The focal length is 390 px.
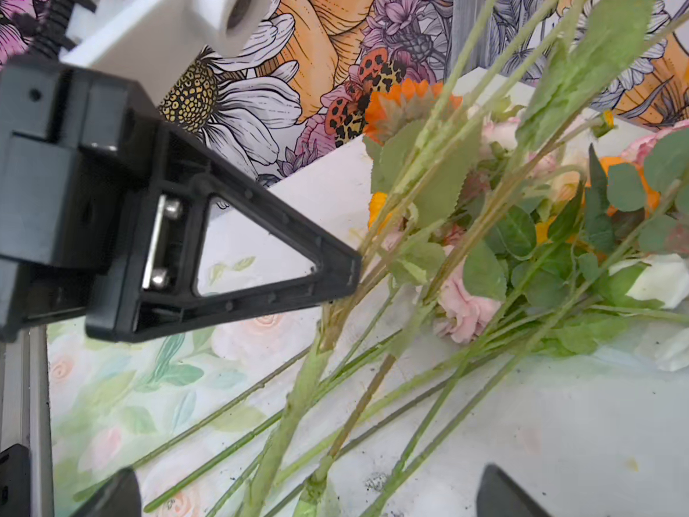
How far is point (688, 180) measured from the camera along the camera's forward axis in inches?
12.64

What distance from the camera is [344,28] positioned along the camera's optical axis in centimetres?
53.3

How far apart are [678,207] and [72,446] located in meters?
0.543

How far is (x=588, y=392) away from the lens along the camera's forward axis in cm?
31.1

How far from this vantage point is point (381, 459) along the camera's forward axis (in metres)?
0.299

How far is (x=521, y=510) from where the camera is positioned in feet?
0.260

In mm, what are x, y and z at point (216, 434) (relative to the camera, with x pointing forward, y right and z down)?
(328, -113, 143)

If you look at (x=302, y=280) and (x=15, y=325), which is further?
(x=302, y=280)

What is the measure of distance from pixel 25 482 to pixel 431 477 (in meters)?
0.350

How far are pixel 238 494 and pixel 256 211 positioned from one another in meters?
0.255

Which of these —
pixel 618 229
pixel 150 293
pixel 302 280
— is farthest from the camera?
pixel 618 229

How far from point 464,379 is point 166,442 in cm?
26.2

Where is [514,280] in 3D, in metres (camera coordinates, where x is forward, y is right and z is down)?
(0.342, 0.140, 0.018)

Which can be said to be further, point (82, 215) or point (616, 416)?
point (616, 416)

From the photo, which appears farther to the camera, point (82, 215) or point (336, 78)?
point (336, 78)

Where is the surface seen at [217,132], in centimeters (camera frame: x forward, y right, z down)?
(51.0, -17.3, -15.6)

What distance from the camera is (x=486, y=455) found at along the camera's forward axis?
29.2 cm

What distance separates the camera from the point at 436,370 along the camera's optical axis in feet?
1.091

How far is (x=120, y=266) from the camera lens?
112 millimetres

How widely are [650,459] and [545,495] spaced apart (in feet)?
0.242

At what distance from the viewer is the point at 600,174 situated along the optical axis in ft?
0.998

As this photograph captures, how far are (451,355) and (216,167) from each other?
275 mm

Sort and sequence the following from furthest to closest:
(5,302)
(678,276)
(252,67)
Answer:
(252,67) > (678,276) > (5,302)
